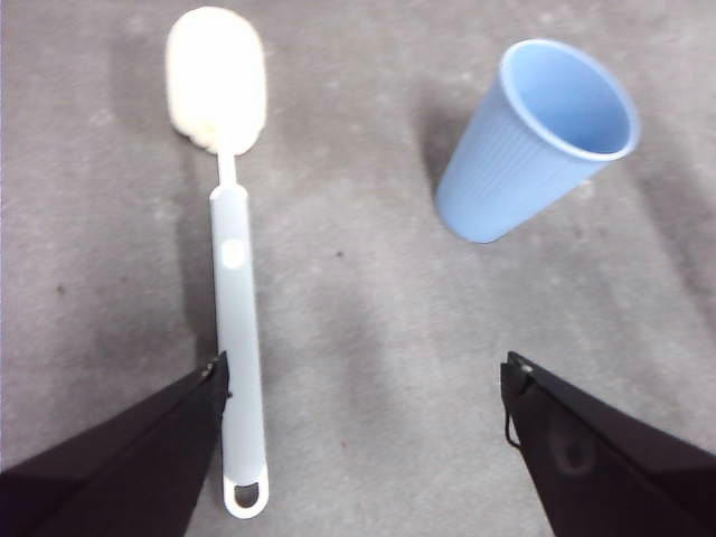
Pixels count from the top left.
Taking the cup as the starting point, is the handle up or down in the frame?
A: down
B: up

A

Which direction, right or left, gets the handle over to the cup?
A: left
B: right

B

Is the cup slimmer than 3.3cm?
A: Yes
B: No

B

